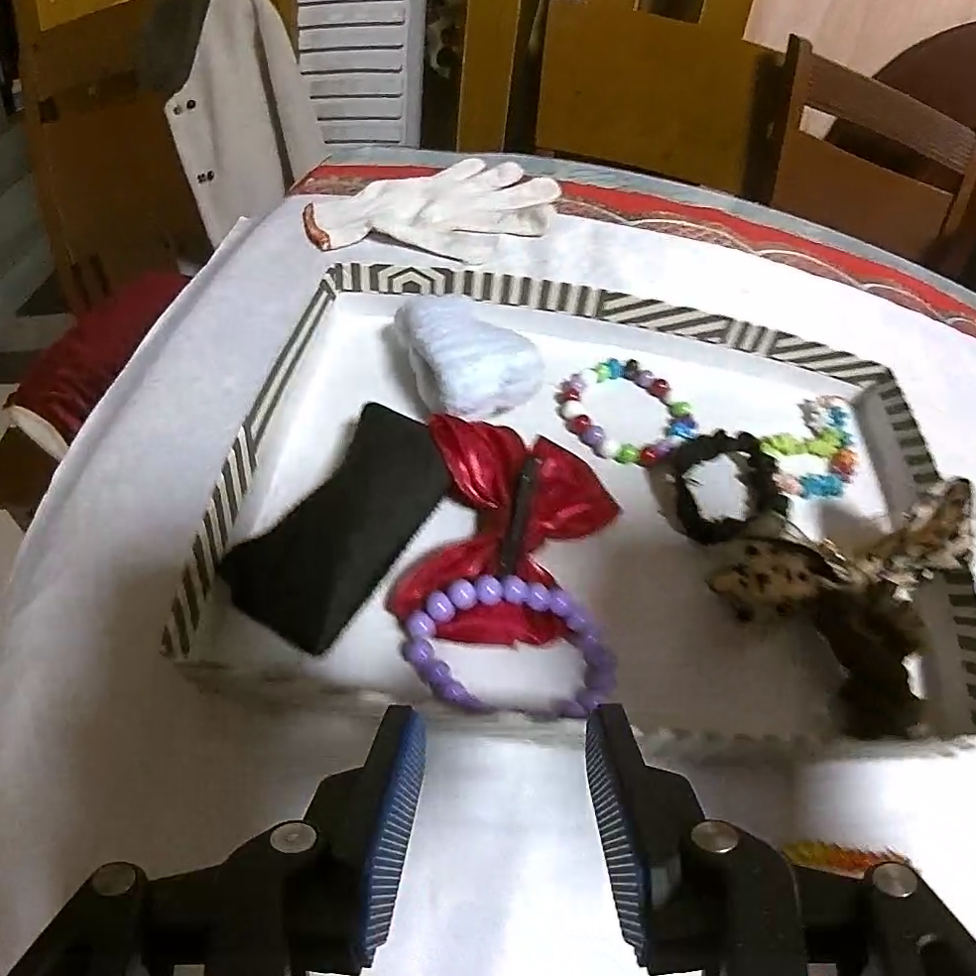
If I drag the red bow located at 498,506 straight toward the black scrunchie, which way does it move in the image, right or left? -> right
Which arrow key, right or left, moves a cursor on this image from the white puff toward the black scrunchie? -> right
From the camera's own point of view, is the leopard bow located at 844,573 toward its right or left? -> right
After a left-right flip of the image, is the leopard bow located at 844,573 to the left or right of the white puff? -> left
